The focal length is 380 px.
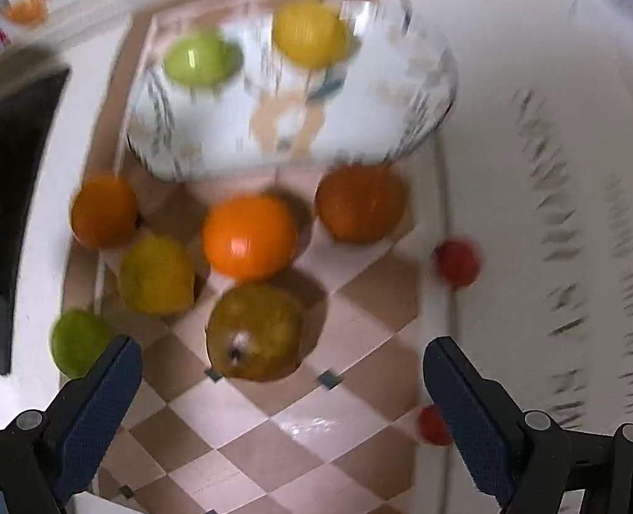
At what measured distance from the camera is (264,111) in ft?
0.975

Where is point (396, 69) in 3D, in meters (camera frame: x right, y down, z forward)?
(0.068, -0.150, 0.280)

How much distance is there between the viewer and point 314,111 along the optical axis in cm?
28.7

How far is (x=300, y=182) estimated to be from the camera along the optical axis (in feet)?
0.934

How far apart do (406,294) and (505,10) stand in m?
0.294

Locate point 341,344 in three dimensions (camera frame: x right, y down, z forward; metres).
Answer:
(0.018, 0.059, 0.254)

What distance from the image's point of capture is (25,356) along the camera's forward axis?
1.002 ft

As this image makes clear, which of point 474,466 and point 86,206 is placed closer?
point 474,466

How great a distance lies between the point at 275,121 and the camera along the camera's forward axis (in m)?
0.292

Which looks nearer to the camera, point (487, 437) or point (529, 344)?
point (487, 437)

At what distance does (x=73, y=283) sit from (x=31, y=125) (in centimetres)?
25.0

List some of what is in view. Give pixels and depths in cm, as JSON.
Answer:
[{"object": "yellow lemon", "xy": [310, 33], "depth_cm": 24.5}, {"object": "brown pear", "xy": [257, 331], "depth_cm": 21.2}, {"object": "white patterned bowl", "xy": [370, 119], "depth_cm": 27.5}, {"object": "checkered mat", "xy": [258, 440], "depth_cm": 24.9}, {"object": "yellow fruit", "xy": [156, 274], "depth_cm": 24.0}, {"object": "green apple", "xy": [200, 57], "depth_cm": 27.4}]

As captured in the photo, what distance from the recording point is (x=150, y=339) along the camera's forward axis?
11.07 inches

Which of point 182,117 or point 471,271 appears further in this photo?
point 182,117

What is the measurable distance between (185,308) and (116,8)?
16.07 inches

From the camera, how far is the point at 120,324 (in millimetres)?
289

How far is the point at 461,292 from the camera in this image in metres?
0.246

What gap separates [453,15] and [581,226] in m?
0.221
